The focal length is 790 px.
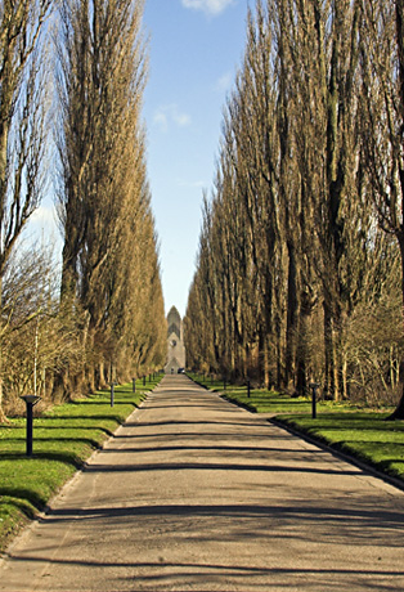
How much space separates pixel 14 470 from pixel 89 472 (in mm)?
1497

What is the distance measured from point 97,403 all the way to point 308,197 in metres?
11.8

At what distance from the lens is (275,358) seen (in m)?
41.0

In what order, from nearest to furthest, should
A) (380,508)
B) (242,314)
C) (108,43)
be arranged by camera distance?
(380,508)
(108,43)
(242,314)

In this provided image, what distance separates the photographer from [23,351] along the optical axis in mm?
23336

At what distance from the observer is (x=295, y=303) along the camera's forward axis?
33.2 metres

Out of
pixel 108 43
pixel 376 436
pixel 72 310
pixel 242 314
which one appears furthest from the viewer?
pixel 242 314

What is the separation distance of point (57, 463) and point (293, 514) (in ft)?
16.6

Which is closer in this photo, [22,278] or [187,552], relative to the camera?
[187,552]

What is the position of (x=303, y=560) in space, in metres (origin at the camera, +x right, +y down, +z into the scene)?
(0.83, 2.18, 6.48)

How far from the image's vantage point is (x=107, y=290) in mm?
40580

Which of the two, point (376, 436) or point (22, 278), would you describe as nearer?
point (376, 436)

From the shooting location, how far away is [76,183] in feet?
103

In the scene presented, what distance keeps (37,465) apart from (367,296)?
20.9 m

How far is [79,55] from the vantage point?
33456mm

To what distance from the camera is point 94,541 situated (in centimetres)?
736

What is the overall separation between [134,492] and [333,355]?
813 inches

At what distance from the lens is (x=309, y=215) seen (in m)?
32.2

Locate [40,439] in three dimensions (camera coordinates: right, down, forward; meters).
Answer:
(-3.32, 2.95, 16.03)

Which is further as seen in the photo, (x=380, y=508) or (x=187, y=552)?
(x=380, y=508)

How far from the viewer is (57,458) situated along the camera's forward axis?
12935 mm

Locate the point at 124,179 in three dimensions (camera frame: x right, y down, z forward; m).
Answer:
(-3.74, -5.57, 37.94)

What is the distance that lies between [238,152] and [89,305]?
1549 cm
